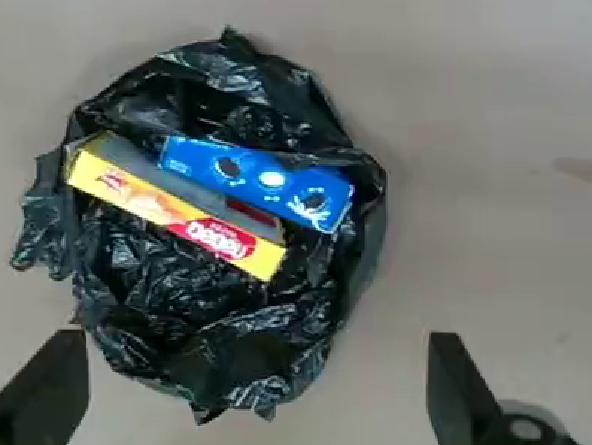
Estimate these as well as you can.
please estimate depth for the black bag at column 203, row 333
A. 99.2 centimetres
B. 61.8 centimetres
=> B. 61.8 centimetres
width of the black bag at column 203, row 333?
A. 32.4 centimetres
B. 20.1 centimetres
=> A. 32.4 centimetres
